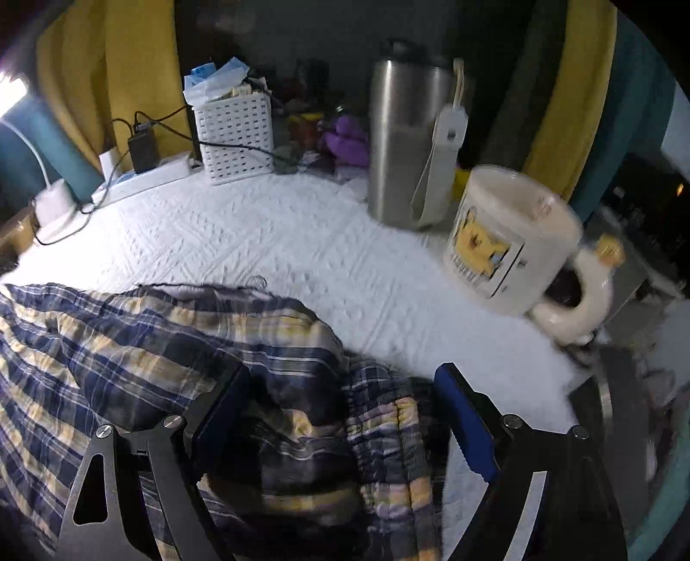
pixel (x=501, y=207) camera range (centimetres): 13.4
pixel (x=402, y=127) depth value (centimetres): 17.0
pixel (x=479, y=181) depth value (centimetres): 15.8
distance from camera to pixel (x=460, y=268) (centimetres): 18.6
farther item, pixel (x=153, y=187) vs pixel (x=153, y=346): pixel (x=153, y=187)
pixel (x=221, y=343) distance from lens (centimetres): 12.0
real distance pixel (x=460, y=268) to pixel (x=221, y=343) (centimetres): 16.9
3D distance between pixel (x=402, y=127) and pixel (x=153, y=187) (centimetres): 38.2
